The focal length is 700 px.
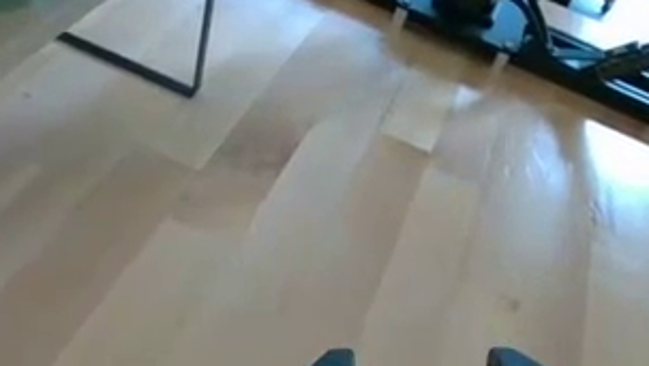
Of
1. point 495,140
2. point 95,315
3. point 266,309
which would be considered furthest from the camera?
point 495,140

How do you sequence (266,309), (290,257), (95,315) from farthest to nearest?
(290,257)
(266,309)
(95,315)

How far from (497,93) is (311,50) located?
181mm

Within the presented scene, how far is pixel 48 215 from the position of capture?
1.380 feet

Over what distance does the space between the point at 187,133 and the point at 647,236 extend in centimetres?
37.8

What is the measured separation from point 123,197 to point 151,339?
0.354 ft

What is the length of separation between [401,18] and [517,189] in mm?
236

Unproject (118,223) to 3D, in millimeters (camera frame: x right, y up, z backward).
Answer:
(-126, -26, -430)

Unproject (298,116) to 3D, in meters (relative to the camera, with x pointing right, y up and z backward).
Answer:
(-0.020, 0.051, -0.555)

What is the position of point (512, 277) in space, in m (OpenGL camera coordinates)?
(0.134, -0.067, -0.484)

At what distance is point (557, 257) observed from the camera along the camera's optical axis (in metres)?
0.512

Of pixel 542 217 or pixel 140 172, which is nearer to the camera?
pixel 140 172

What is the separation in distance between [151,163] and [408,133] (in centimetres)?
21.2

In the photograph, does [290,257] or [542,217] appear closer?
[290,257]

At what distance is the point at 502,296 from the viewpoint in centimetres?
46.6

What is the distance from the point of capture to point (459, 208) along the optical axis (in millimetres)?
523

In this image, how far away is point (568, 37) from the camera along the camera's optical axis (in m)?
0.733

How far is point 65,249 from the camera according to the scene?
405mm

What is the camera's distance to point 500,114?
24.98 inches

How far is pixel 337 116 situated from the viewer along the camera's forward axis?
568mm

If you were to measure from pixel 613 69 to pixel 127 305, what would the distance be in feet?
1.716

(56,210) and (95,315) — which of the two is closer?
(95,315)

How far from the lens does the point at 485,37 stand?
0.690 meters
